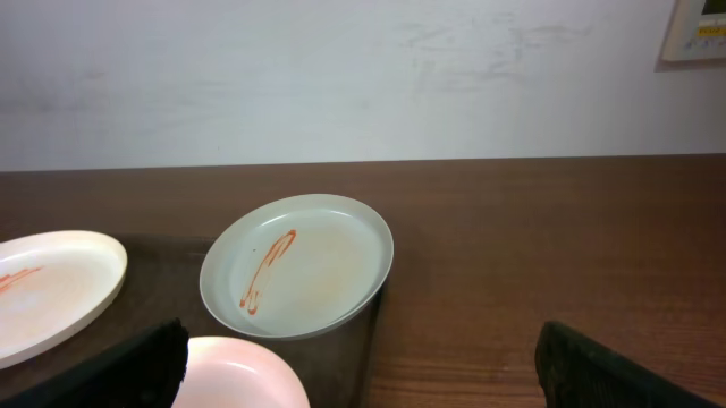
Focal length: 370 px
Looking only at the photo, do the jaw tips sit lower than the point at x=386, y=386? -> no
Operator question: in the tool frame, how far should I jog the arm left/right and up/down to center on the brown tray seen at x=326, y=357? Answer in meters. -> 0.027 m to the left, 0.160 m down
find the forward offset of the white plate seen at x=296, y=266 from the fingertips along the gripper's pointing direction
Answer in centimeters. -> approx. 24.9 cm
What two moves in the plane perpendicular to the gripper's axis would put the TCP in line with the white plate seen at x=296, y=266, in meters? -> 0.067 m to the left, 0.149 m down
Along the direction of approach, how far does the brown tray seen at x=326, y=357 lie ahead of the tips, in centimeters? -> approx. 14.1 cm
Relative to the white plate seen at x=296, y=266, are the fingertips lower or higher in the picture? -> lower
